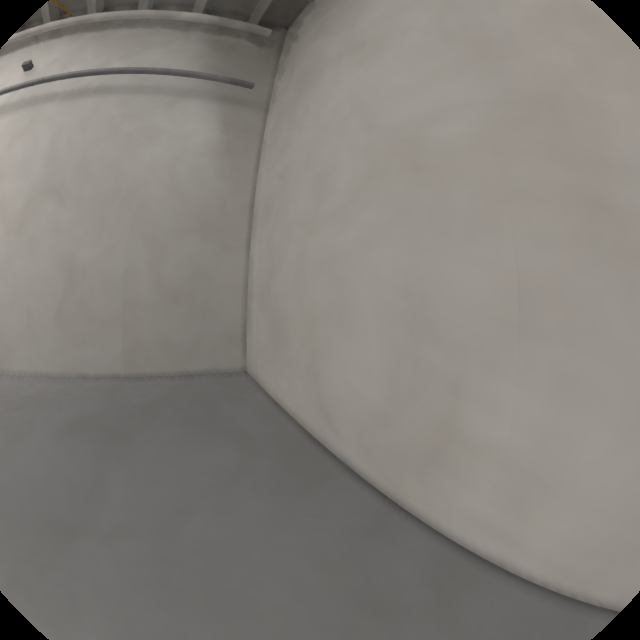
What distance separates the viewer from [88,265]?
1078mm

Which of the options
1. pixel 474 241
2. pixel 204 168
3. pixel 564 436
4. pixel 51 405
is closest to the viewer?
pixel 564 436

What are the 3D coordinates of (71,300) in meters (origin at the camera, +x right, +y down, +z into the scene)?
(-1.554, -0.122, 1.032)

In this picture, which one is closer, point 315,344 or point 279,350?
point 315,344

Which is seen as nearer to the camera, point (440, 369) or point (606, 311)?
point (606, 311)

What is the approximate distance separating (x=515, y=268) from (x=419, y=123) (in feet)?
1.461

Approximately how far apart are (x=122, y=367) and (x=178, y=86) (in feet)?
6.918

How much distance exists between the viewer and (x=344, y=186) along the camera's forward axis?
75.8 cm

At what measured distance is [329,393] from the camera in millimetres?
847

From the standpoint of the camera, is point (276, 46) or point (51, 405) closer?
point (51, 405)

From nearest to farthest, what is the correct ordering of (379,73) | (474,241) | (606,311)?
(606,311), (474,241), (379,73)

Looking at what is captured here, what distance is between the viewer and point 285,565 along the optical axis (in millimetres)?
354

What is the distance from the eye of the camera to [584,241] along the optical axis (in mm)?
227

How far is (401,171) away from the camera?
55.3cm

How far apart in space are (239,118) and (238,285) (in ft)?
4.369

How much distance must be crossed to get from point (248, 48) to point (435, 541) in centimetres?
331.8

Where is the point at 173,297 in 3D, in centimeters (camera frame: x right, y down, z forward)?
(-93.2, -14.3, 142.0)

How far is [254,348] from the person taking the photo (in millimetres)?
1560

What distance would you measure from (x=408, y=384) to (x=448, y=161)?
52.7cm

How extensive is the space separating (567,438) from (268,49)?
315.9cm

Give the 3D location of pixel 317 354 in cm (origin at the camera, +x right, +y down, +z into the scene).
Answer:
(-0.9, 12.5, 91.1)

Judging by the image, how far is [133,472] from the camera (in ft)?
1.767

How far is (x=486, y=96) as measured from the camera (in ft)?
1.010
